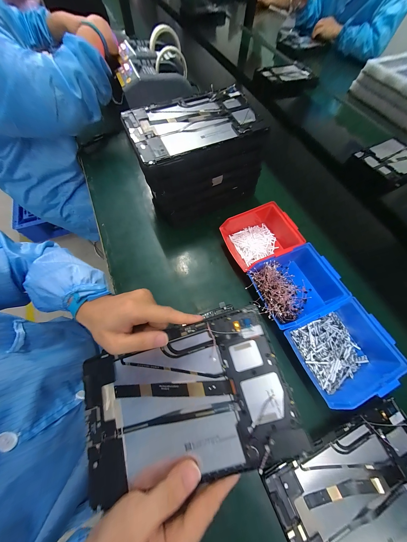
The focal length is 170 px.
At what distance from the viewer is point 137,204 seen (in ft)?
1.486

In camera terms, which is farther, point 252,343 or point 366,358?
point 366,358

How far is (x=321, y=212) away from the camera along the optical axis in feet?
1.488

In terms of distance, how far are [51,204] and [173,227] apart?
532mm

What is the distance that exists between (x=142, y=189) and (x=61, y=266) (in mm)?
297

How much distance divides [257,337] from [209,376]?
0.072 m

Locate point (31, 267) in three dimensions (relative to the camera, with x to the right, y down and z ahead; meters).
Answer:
(-0.269, -0.005, 0.270)

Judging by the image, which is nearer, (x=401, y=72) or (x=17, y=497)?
(x=17, y=497)

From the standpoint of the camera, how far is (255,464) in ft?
0.560

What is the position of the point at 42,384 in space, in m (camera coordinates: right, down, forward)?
(-0.214, 0.150, 0.229)

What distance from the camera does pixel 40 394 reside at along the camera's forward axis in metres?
0.223

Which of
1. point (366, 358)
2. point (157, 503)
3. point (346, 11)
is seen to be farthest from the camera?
point (346, 11)

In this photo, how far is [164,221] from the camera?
416 mm

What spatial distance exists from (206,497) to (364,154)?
843 mm

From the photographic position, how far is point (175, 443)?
18.8cm

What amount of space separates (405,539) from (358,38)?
1558 mm

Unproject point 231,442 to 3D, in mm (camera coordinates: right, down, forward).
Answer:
(29, 181, 182)

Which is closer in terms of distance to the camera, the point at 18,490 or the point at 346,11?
the point at 18,490

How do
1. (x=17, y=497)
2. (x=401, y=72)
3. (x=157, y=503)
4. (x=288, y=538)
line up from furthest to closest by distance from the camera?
(x=401, y=72) > (x=288, y=538) > (x=17, y=497) > (x=157, y=503)

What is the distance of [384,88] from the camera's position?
624 millimetres

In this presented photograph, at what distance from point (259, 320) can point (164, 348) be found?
12.3 centimetres

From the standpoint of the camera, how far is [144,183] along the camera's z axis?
482 mm

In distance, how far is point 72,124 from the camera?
0.474 meters
